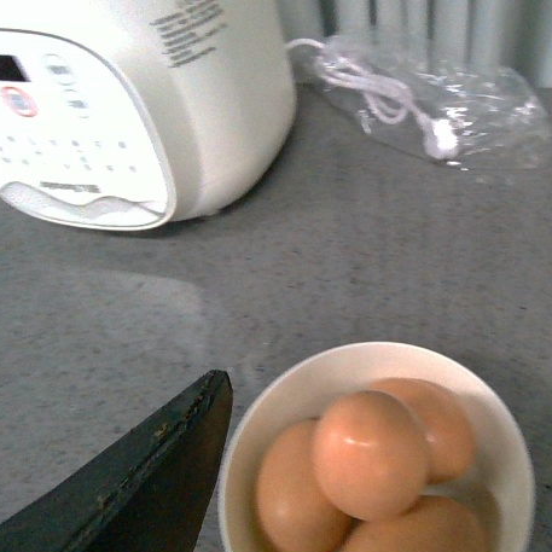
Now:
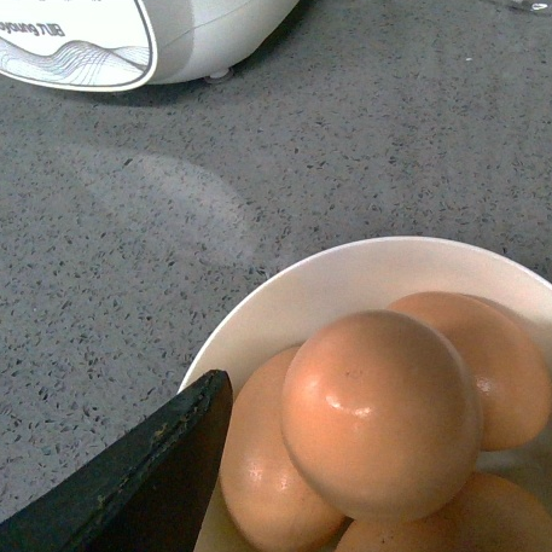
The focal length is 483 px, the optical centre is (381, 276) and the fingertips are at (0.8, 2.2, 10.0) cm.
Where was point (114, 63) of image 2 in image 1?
[136, 211]
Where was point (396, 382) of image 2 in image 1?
[385, 428]
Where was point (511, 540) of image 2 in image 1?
[453, 531]
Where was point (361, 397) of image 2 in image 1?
[366, 436]
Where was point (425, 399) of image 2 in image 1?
[400, 437]
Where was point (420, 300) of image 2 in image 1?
[388, 383]
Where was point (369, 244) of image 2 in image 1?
[351, 347]
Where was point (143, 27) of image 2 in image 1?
[166, 188]
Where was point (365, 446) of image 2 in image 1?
[368, 464]
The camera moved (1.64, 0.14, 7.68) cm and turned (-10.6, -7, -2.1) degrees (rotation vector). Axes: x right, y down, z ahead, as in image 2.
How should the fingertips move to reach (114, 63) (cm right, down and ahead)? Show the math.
Same point in image 1: (136, 211)
Lens distortion: small
With the camera's turn undone = (136, 211) rotated by (10.6, 7, 2.1) degrees = (202, 115)
Disparity in x = 202 − 114 = 88 px
Pixels from centre = 202 − 381 = -179 px
Depth = (focal length × move right − pixels from centre × move ahead) ÷ disparity = (483 × 1.64 − (-179) × 7.68) ÷ 88 = (792.12 − (-1374.72)) ÷ 88 = 2166.84 ÷ 88 = 24.6 cm
Right of the camera ≈ -13.8 cm
Down from the camera ≈ -11.0 cm
From the fingertips = (right, down, depth) − fingertips = (-13.8, -11.0, 24.6) − (0.8, 2.2, 10.0) = (-14.6, -13.2, 14.6) cm
Between the fingers? no
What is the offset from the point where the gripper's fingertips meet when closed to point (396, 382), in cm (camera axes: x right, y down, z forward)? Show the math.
Same point in image 1: (385, 428)
Lens distortion: small
With the camera's turn undone = (385, 428) rotated by (10.6, 7, 2.1) degrees = (439, 336)
Disparity in y = 336 − 382 = -46 px
Pixels from centre = 336 − 276 = 60 px
Depth = (focal length × move down − pixels from centre × move ahead) ÷ disparity = (483 × 0.14 − 60 × 7.68) ÷ (-46) = (67.62 − 460.8) ÷ (-46) = -393.18 ÷ (-46) = 8.5 cm
Right of the camera = (x − centre x) × depth ÷ focal length = (396 − 381) × 8.5 ÷ 483 = 0.3 cm
Down from the camera = (y − centre y) × depth ÷ focal length = (382 − 276) × 8.5 ÷ 483 = 1.9 cm
From the fingertips = (right, down, depth) − fingertips = (0.3, 1.9, 8.5) − (0.8, 2.2, 10.0) = (-0.5, -0.3, -1.5) cm
Between the fingers? maybe
